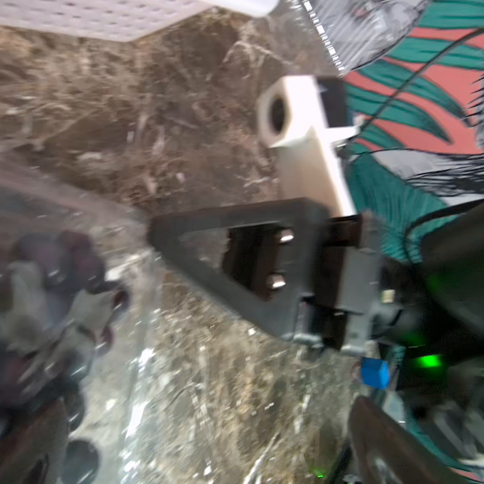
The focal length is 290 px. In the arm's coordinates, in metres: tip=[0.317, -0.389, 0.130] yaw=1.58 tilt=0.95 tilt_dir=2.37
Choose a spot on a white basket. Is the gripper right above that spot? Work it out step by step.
White basket: at (104, 18)
Spot straight below the gripper: (74, 359)
Offset right in the picture ≈ -0.011 m (as if seen from straight overhead; perspective puts the point's pixel right of the landing spot)
Offset up in the picture ≈ 0.178 m
Picture right, in the arm's axes = (cos(yaw), sin(yaw)) = (cos(1.58), sin(1.58)) = (-0.009, 1.000)
Picture up, in the arm's axes = (-sin(yaw), cos(yaw)) = (-1.000, -0.009)
Move = offset right * picture right + offset up * picture up = -0.011 * (-0.009, 1.000) + 0.178 * (-1.000, -0.009) = (-0.178, -0.013) m
Target = tip + move = (0.317, -0.389) + (-0.178, -0.013) = (0.139, -0.402) m
Length of the move = sqrt((-0.178)^2 + (-0.013)^2) = 0.178 m
Lined up (within 0.02 m)? 0.178 >= 0.02, so no
